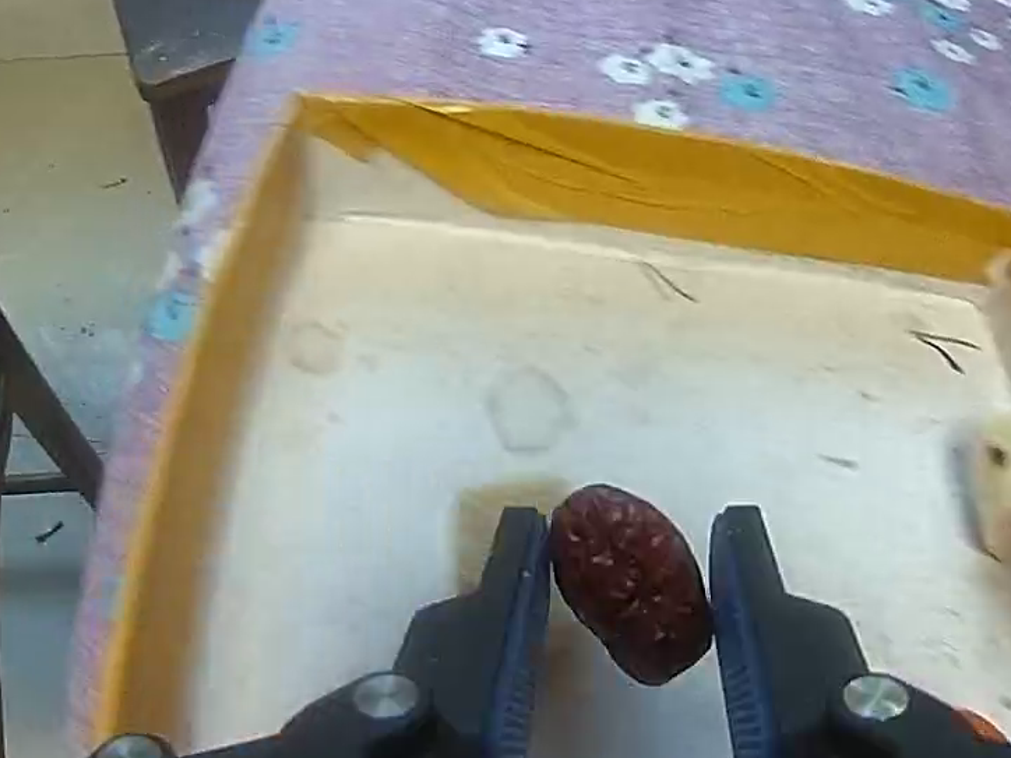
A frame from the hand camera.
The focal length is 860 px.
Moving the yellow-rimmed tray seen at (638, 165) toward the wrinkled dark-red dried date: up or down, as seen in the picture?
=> Down.
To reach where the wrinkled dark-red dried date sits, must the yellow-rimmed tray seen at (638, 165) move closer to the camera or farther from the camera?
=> Closer.
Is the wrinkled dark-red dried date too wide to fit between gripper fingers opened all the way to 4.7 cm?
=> No.
